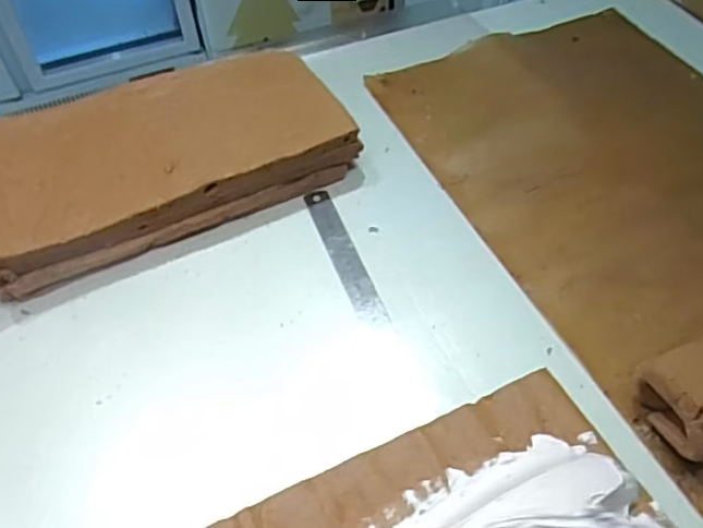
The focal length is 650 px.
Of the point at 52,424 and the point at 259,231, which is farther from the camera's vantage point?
the point at 259,231

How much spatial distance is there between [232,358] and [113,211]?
7.18 inches

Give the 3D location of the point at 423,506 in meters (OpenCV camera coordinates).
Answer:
(0.052, 0.176, 0.467)

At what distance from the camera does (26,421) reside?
1.771 feet

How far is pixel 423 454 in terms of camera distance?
19.42 inches

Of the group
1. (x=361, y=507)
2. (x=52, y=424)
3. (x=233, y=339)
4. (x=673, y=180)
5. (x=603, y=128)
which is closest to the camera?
(x=361, y=507)

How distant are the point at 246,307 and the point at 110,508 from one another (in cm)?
20.1

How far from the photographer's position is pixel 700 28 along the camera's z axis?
84.7cm

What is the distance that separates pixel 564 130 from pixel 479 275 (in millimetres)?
234

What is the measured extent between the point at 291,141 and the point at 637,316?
37.3 cm

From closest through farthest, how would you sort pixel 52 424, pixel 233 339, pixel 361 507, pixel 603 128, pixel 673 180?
pixel 361 507 < pixel 52 424 < pixel 233 339 < pixel 673 180 < pixel 603 128

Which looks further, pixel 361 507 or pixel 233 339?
pixel 233 339

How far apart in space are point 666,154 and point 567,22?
1.008ft

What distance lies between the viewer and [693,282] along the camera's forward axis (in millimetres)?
589

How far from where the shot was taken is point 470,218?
66.3cm

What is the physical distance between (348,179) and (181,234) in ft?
0.610

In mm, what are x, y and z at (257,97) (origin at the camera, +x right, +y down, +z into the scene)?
(-101, -180, 704)

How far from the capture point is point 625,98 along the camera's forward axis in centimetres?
76.2

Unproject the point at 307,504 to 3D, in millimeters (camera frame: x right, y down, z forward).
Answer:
(-31, 174, 470)

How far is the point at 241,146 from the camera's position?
0.659 m

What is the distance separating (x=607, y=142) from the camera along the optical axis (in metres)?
0.710

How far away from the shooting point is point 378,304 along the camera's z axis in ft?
1.992

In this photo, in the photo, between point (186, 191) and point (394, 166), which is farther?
point (394, 166)
